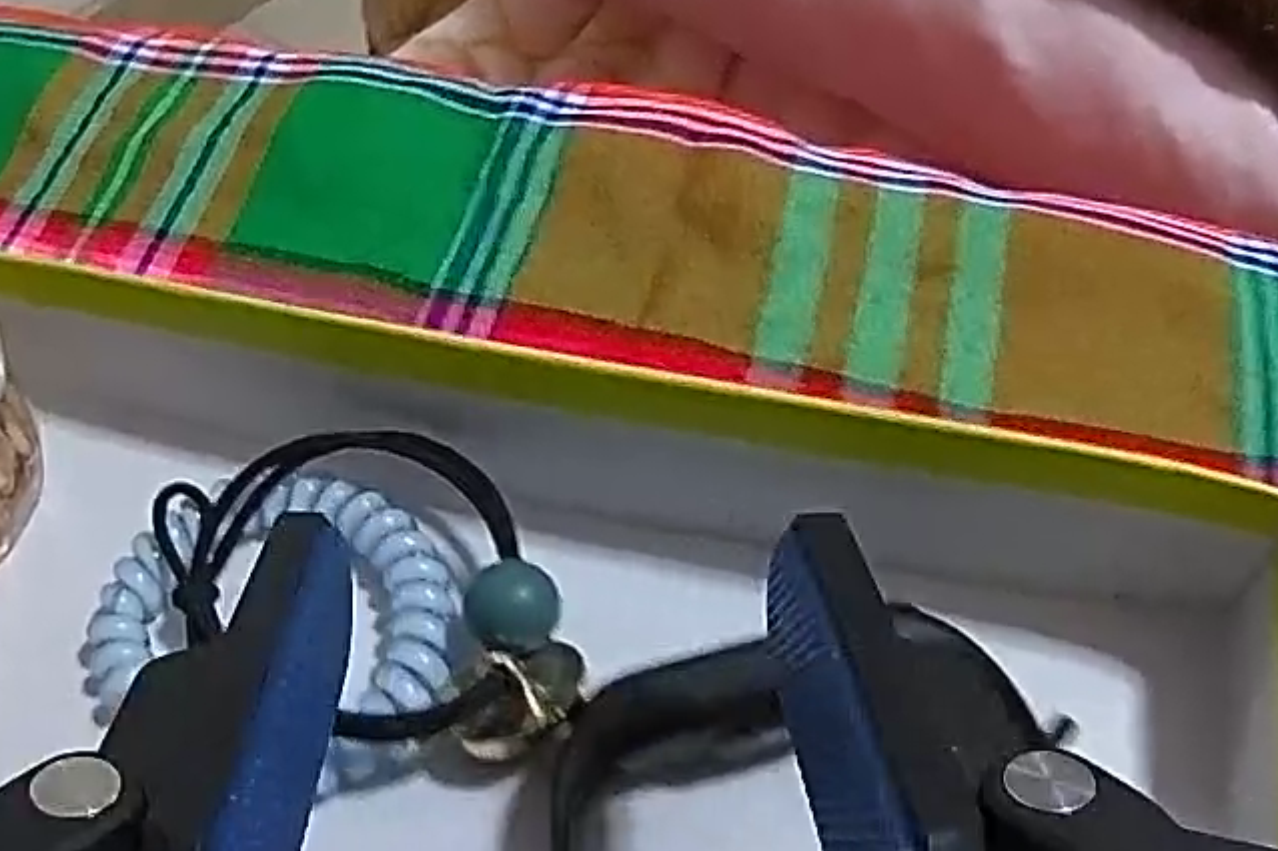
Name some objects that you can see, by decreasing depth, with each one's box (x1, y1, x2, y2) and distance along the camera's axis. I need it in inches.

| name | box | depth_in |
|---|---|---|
| black hair tie | [150, 429, 557, 743] | 7.0 |
| light blue coil hair tie | [78, 471, 465, 797] | 6.6 |

